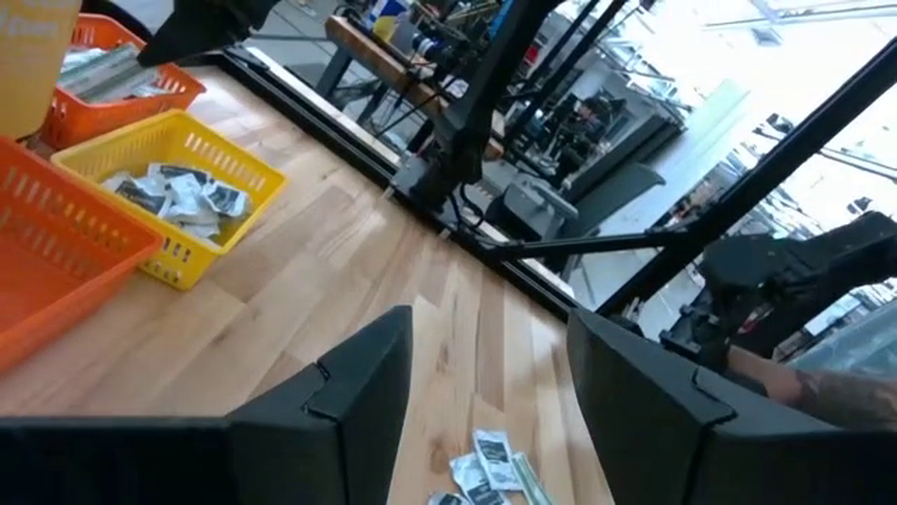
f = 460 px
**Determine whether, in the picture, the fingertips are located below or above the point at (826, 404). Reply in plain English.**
The fingertips appear above the point at (826, 404) in the picture.

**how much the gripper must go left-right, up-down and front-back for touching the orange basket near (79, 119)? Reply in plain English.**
That's 28.7 cm left, 3.7 cm up and 25.0 cm forward.

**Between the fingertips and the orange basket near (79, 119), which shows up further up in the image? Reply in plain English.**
The orange basket near (79, 119) is further up in the image.

